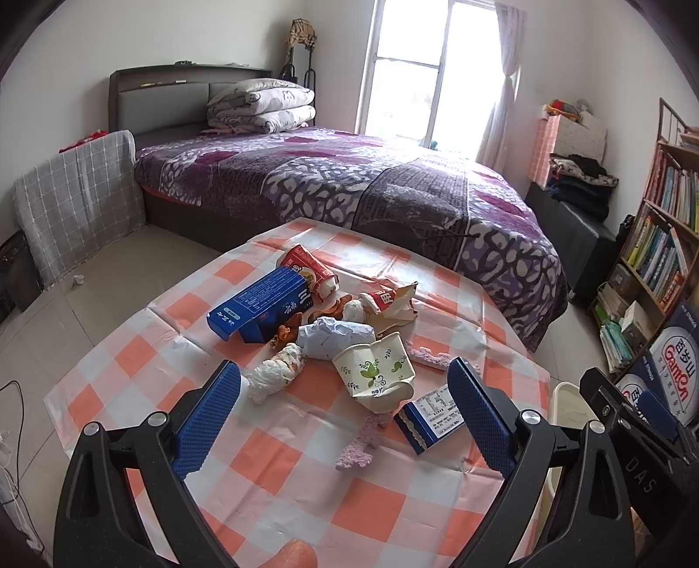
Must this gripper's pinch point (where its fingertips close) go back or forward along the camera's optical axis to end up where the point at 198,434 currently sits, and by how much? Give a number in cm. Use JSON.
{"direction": "back", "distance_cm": 6.1}

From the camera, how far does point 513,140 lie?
1785 millimetres

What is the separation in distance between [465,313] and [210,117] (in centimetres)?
197.9

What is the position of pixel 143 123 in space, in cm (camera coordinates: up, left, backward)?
(98.7, 119.5, -103.5)

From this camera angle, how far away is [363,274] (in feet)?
1.510

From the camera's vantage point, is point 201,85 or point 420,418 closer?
point 420,418

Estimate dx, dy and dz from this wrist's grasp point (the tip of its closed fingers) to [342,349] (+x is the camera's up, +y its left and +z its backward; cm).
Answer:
(-3.5, 0.2, -17.8)

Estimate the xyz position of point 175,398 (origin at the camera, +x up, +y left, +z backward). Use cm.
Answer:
(-12.5, 19.3, -24.6)

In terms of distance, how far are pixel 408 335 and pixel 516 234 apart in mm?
409

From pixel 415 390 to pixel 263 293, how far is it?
0.236m

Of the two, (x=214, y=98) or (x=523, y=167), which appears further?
(x=523, y=167)

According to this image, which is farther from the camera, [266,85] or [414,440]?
[266,85]

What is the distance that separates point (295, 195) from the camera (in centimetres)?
67.2

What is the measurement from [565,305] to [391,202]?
0.536m

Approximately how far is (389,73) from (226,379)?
291.9 centimetres

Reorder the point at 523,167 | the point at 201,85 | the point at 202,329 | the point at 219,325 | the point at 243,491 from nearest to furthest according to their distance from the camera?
the point at 243,491, the point at 219,325, the point at 202,329, the point at 201,85, the point at 523,167

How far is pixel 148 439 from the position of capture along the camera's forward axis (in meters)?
0.052

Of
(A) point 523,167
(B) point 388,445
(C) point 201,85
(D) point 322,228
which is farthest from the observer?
(A) point 523,167

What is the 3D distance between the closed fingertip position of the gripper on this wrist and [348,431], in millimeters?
170

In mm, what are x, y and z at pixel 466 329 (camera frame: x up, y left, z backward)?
(-62, -190, -386)

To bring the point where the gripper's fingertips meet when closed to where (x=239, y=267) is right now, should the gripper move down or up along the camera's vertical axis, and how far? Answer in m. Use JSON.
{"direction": "up", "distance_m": 0.074}

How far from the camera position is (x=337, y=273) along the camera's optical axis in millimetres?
456

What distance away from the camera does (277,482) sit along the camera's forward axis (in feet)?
0.658

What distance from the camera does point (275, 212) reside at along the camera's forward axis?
70.9 cm

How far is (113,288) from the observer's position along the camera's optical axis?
711 millimetres

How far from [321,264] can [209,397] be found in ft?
1.127

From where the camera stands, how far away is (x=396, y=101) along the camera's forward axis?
214.9 centimetres
